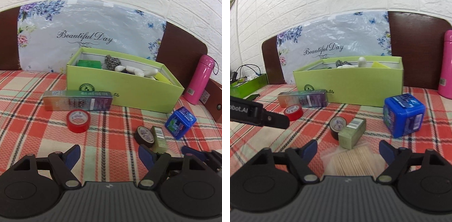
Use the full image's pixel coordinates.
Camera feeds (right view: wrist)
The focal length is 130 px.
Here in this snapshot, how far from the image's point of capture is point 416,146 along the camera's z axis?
17.1cm

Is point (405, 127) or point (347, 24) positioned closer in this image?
point (405, 127)

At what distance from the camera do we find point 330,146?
0.20 m

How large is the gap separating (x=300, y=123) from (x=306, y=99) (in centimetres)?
7.2

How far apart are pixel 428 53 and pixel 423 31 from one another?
6.8 cm

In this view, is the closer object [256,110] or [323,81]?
[256,110]

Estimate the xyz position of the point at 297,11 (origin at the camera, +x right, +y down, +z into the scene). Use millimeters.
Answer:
(-191, -418, 391)

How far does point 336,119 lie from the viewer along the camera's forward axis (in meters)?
0.23

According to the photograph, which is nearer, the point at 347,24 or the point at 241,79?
the point at 347,24

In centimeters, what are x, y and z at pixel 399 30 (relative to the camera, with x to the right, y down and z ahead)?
(17.1, -24.0, 29.1)

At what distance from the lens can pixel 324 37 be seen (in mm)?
395

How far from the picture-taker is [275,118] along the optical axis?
0.14 metres

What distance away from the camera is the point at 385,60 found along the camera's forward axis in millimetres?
350

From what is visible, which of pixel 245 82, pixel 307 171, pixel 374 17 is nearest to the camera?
pixel 307 171

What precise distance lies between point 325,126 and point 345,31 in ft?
1.03

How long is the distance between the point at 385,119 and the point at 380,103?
0.198 ft

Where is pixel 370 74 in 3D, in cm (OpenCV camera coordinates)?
(5.8, -7.2, 24.2)

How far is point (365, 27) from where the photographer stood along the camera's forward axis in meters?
0.33

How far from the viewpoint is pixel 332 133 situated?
0.705 feet

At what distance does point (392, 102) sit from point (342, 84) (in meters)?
0.13

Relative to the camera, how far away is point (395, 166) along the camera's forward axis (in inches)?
2.60

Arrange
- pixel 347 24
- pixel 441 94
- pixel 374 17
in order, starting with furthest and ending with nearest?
pixel 347 24 > pixel 374 17 > pixel 441 94

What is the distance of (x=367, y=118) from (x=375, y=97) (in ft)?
0.17
